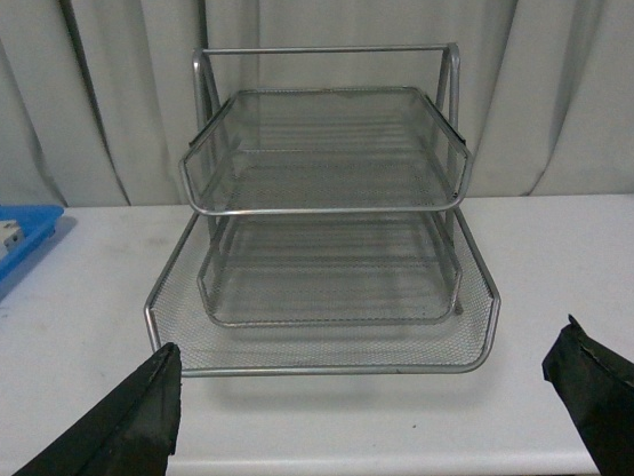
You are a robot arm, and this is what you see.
The range from the camera to point (285, 26) is 614 millimeters.
The image puts point (23, 221) at a depth of 698 millimeters.
From where the picture was taken, point (120, 263) is about 621 millimeters away.
The distance separating point (120, 263) and point (23, 221) is roughly 211 millimeters.
In terms of distance to the camera, between point (602, 453) and point (539, 256) the larger belongs to point (539, 256).
The range from the camera to point (502, 62) is 644 millimeters.
The camera sees point (158, 80) at a depth of 628 millimeters.
Between point (158, 80) and point (602, 453), the distance is 661 millimeters.
